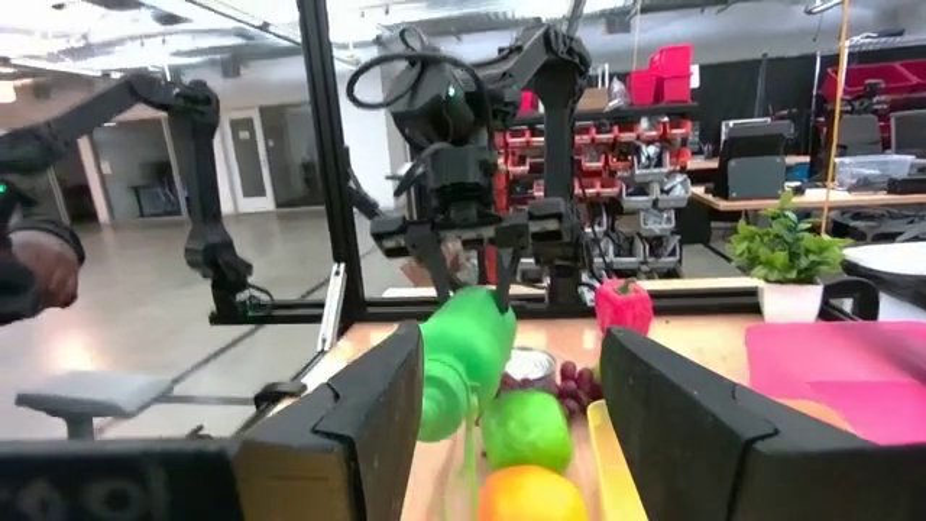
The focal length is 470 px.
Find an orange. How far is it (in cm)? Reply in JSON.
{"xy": [525, 494], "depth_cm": 30.5}
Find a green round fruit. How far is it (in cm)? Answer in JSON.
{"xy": [525, 426], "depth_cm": 37.3}
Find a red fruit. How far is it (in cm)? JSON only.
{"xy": [567, 369], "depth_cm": 49.5}
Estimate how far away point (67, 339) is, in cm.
303.9
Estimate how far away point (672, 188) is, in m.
2.164
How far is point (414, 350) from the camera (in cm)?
9.0
